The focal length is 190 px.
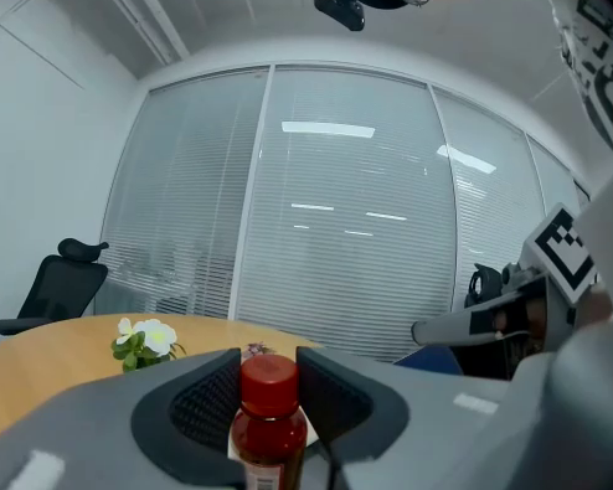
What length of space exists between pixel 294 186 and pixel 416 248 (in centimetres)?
68.5

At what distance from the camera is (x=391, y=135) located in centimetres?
99.9

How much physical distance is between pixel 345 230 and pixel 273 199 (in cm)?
38.3

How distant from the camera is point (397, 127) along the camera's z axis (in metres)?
1.01

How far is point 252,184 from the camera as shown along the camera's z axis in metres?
0.90

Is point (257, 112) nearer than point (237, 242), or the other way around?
point (237, 242)

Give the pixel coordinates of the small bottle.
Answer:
(272, 439)

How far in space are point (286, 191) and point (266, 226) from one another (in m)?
0.20

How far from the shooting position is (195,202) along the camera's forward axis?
89.6 cm

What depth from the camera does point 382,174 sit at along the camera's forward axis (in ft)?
3.14

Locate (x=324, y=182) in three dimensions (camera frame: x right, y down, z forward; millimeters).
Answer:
(95, -313, 938)

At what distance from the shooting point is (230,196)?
2.977 feet

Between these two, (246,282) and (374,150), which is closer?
(246,282)

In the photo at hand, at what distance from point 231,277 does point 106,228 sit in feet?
3.40

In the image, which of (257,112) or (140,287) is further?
(257,112)

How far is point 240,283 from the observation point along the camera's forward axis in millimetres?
832

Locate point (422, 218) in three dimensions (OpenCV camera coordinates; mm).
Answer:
(609, -140, 933)

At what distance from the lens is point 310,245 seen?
2.920ft
